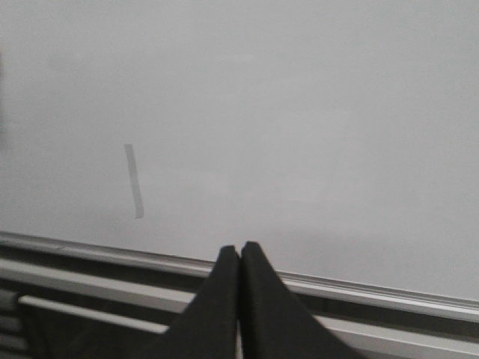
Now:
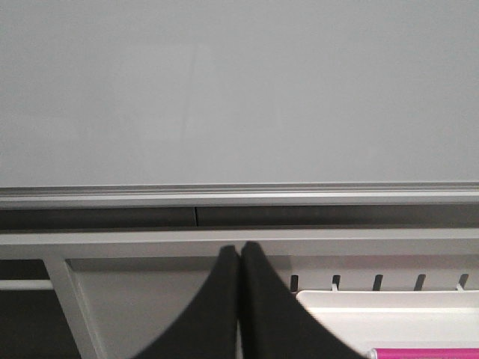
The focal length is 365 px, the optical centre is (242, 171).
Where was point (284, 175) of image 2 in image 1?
[442, 286]
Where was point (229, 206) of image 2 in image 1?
[383, 306]
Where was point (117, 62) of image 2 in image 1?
[299, 179]
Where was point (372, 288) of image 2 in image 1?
out of view
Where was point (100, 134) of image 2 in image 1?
[276, 229]
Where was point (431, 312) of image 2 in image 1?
out of view
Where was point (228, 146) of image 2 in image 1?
[387, 253]
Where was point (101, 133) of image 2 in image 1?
[277, 229]
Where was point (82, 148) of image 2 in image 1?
[260, 238]
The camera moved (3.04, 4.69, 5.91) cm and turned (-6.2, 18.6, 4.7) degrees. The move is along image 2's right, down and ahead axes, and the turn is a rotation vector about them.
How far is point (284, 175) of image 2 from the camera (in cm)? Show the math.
Same point in image 1: (442, 286)
Lens distortion: small
Without the rotation = (442, 286) rotated by (6.2, -18.6, -4.7) degrees = (310, 224)
Shift in y = 224 - 175 = 49 px
Pixels from centre = 224 - 171 = 53 px
Depth = (focal length · move down - pixels from centre · move ahead) / shift = (365 · 4.69 - 53 · 5.91) / 49 = (1711.85 - 313.23) / 49 = 1398.62 / 49 = 28.5 cm
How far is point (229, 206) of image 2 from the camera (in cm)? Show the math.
Same point in image 1: (383, 306)
Lens distortion: small
Without the rotation = (383, 306) rotated by (6.2, -18.6, -4.7) degrees = (264, 249)
Shift in y = 249 - 206 = 43 px
Pixels from centre = 249 - 171 = 78 px
Depth = (focal length · move down - pixels from centre · move ahead) / shift = (365 · 4.69 - 78 · 5.91) / 43 = (1711.85 - 460.98) / 43 = 1250.87 / 43 = 29.1 cm
